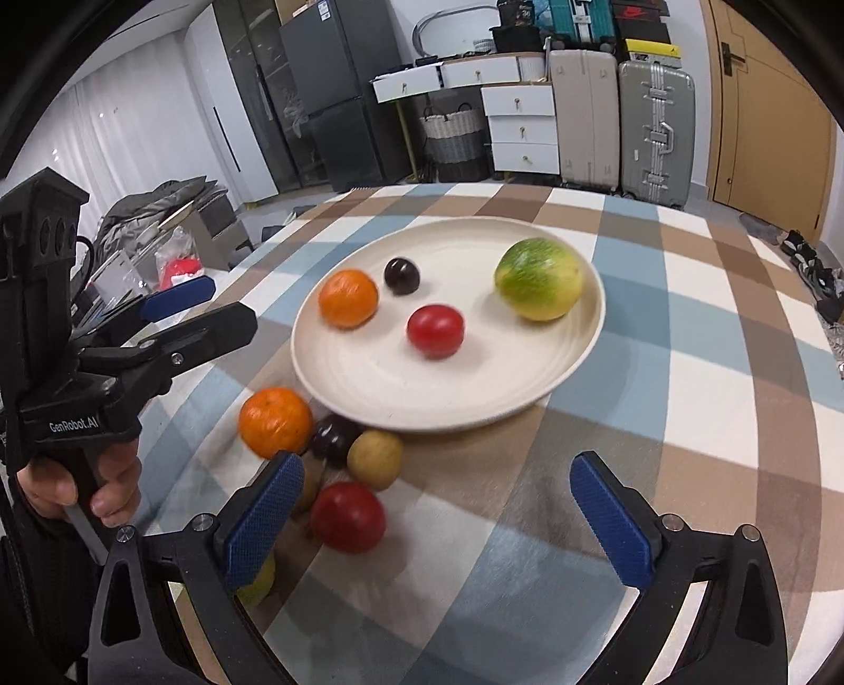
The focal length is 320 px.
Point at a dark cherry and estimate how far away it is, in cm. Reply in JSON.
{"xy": [400, 272], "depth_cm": 24.7}
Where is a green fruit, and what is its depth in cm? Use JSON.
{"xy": [537, 274], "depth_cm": 18.0}
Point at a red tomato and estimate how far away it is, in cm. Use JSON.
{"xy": [347, 517], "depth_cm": 12.6}
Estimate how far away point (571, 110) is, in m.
1.12
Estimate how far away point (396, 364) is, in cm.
21.2
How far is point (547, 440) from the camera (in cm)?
16.1
